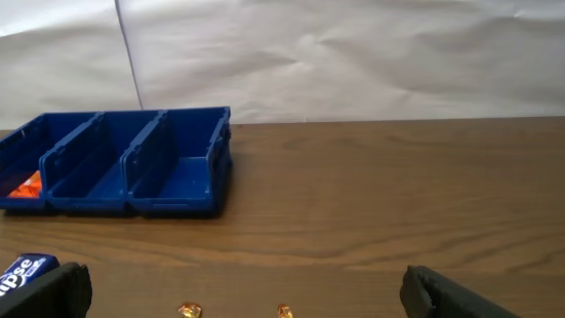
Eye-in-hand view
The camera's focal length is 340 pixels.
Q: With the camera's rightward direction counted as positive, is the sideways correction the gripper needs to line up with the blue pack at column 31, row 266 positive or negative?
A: negative
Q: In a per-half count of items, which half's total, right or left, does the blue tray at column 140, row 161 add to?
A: left
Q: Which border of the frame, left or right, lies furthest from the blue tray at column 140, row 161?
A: right
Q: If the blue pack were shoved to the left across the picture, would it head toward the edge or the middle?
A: the edge
